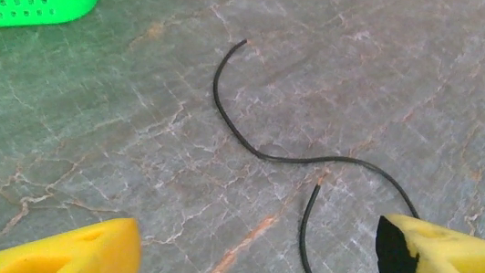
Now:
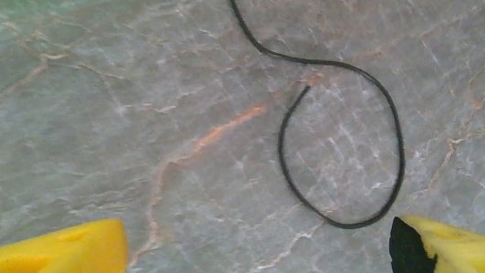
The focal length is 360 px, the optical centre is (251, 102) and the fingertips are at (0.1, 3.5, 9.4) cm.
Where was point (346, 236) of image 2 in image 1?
out of view
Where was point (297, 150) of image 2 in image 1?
[322, 259]
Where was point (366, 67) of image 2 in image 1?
[365, 157]
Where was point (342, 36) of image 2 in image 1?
[333, 130]
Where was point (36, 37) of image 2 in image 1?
[16, 180]
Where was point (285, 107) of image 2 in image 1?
[298, 213]
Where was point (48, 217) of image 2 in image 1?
out of view
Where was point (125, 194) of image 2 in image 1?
out of view
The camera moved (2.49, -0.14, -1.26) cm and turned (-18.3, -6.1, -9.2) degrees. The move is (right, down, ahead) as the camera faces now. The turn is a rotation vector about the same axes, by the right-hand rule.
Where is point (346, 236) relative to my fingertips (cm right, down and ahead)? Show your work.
Same point in image 1: out of view, so can't triangulate
Depth ≈ 23.2 cm
Right of the camera = (x - centre x) * depth / focal length = (346 - 251) * 23.2 / 360 = 6.1 cm
Down from the camera = (y - centre y) * depth / focal length = (236 - 102) * 23.2 / 360 = 8.6 cm
From the fingertips = (right, down, depth) - fingertips = (6.1, 8.6, 23.2) - (0.1, 3.5, 9.4) = (6.0, 5.1, 13.8) cm
Between the fingers? no
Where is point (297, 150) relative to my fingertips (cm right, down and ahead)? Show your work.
Same point in image 1: (322, 259)
Lens distortion: small
With the camera's turn undone = (322, 259) rotated by (18.3, 6.1, 9.2) degrees = (339, 149)
Parallax in x = 339 - 297 = 42 px
Pixels from centre = 339 - 251 = 88 px
Depth = (focal length * move right - pixels from centre * move ahead) / parallax = (360 * 2.49 - 88 * (-1.26)) / 42 = (896.4 - (-110.88)) / 42 = 1007.28 / 42 = 24.0 cm
Right of the camera = (x - centre x) * depth / focal length = (297 - 251) * 24.0 / 360 = 3.1 cm
Down from the camera = (y - centre y) * depth / focal length = (150 - 102) * 24.0 / 360 = 3.2 cm
From the fingertips = (right, down, depth) - fingertips = (3.1, 3.2, 24.0) - (0.1, 3.5, 9.4) = (3.0, -0.3, 14.6) cm
Between the fingers? no
